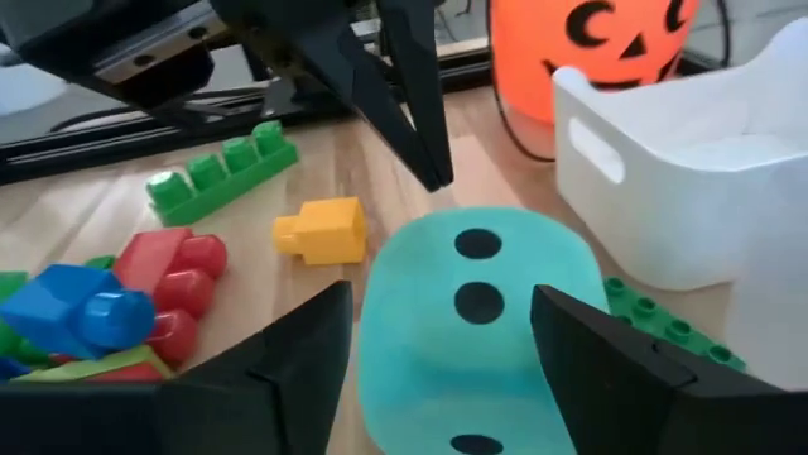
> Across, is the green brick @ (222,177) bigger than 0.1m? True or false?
false
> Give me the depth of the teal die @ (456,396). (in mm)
116mm
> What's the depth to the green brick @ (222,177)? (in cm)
34.0cm
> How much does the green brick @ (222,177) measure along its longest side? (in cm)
12.4cm
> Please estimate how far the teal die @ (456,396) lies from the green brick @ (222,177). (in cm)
29.2cm
